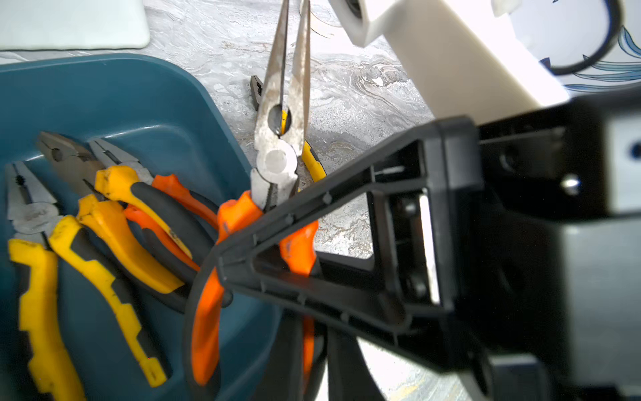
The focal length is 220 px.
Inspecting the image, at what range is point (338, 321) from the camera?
0.224 feet

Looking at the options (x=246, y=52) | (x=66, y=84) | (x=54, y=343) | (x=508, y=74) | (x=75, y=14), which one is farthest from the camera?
(x=246, y=52)

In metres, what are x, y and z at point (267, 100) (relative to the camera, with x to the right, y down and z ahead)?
(-0.019, -0.032, 0.086)

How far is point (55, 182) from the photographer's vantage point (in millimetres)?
166

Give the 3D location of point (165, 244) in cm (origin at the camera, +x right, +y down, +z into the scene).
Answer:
(-10.8, 3.7, 16.0)

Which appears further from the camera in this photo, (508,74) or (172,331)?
(172,331)

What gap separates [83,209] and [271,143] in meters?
0.161

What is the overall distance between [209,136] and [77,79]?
9.2 centimetres

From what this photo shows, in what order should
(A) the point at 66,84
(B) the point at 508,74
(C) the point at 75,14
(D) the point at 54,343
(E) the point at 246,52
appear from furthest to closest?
(E) the point at 246,52
(C) the point at 75,14
(A) the point at 66,84
(D) the point at 54,343
(B) the point at 508,74

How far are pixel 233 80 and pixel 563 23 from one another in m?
0.605

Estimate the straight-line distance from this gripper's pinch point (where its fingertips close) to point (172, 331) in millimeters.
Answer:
125

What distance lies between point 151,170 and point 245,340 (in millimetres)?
152

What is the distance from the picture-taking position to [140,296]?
0.157 metres

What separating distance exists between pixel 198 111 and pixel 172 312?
14.4 centimetres

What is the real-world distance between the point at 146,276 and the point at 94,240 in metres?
0.049

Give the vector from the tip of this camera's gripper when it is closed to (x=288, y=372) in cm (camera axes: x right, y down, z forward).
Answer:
(-0.7, -0.8, -4.0)

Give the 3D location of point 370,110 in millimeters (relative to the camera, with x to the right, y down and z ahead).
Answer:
(80, -108, 329)

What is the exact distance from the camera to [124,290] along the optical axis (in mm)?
144

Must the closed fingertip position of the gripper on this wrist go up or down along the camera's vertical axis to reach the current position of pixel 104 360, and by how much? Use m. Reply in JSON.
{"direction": "down", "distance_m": 0.050}

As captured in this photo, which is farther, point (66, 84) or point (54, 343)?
point (66, 84)

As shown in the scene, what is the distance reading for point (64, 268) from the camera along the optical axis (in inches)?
5.90

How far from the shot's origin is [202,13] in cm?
29.5

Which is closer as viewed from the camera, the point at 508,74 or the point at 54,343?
the point at 508,74

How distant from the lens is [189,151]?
0.209 metres

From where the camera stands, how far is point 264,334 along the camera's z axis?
17.2 cm

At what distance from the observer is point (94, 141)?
0.583ft

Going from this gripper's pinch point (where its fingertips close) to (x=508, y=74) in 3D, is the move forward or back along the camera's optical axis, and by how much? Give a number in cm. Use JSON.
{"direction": "back", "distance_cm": 3.1}
